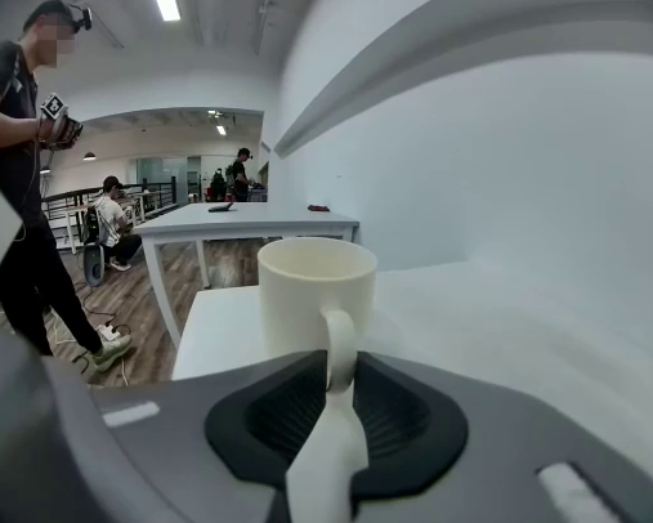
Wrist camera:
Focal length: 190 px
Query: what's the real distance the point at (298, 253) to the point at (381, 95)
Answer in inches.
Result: Just about 36.5 inches.
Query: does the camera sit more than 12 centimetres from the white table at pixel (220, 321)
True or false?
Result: true
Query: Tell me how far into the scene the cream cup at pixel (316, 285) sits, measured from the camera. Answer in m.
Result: It's roughly 0.110 metres from the lens.
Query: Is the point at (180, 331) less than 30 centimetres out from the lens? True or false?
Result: false
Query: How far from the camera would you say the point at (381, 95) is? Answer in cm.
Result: That's 67.2 centimetres.
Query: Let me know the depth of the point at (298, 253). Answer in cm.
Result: Roughly 14.4 centimetres from the viewpoint.
